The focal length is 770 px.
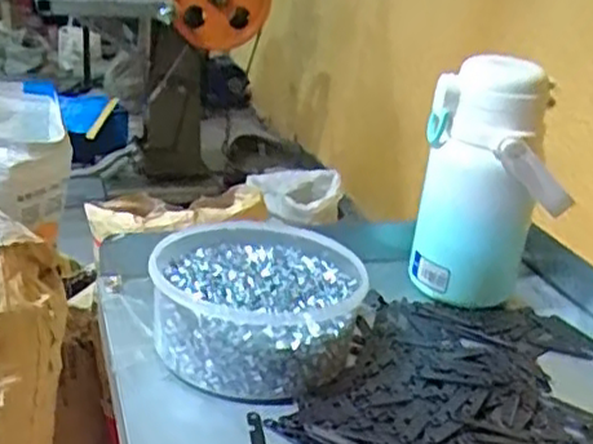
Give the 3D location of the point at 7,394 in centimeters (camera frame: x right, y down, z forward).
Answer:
(-44.6, 26.6, 116.4)

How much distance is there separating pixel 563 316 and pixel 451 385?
0.18 meters

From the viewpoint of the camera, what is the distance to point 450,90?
1.998 feet

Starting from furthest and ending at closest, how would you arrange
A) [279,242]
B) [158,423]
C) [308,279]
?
1. [279,242]
2. [308,279]
3. [158,423]

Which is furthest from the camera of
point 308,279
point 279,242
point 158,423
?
point 279,242

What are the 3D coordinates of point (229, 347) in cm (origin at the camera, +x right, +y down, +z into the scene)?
(-4.3, 8.0, 48.7)

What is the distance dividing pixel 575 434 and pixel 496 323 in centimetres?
14.7

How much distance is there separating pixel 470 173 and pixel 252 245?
18.3 centimetres

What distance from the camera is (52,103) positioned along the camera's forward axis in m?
1.72

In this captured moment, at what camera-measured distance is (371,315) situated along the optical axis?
0.62 meters

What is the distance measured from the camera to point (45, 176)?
1469 mm

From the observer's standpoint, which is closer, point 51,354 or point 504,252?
point 504,252

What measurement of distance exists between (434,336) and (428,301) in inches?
2.28

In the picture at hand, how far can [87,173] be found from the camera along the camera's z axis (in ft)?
9.38

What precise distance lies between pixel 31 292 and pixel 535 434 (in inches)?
35.55

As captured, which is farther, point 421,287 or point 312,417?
point 421,287

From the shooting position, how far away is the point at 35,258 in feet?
4.14

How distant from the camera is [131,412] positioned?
0.47 m

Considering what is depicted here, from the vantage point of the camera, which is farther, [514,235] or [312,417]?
[514,235]

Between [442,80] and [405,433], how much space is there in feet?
0.94

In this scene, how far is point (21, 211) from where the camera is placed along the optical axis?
1.58 meters

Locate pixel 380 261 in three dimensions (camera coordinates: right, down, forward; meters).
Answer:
(0.077, 0.036, 0.708)

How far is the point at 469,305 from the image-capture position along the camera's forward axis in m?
0.65
